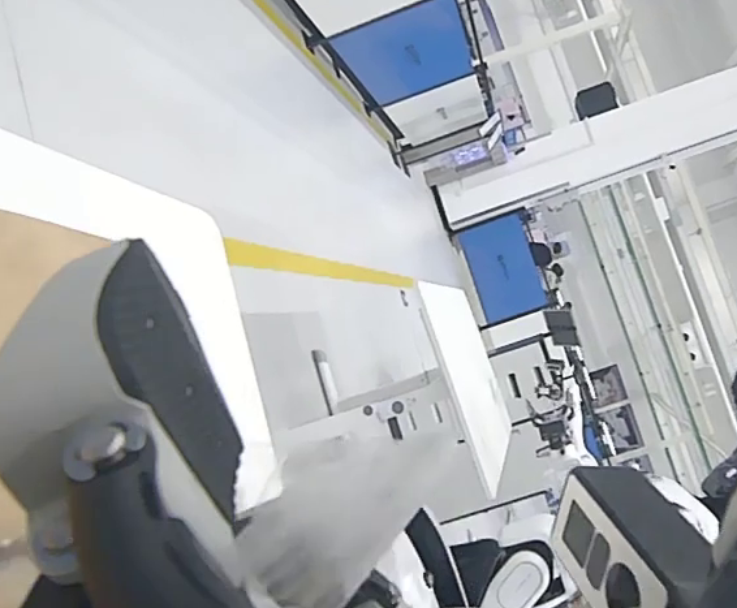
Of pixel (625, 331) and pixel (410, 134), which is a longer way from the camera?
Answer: Pixel (625, 331).
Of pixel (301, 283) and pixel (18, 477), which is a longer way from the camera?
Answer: Pixel (301, 283).
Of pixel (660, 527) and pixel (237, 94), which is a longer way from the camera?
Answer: Pixel (237, 94).
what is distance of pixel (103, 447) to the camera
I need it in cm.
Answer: 8 cm.
